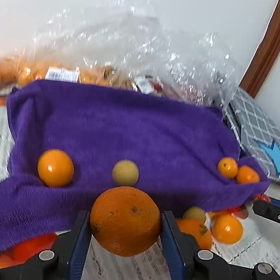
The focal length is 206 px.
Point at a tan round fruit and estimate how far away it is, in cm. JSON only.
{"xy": [125, 172], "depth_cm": 19.9}
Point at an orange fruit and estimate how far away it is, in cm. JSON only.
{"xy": [55, 167], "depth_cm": 16.8}
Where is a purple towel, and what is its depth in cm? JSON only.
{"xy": [115, 132], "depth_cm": 27.9}
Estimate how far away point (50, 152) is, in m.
0.174
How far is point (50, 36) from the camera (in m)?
0.316
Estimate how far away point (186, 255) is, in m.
0.077
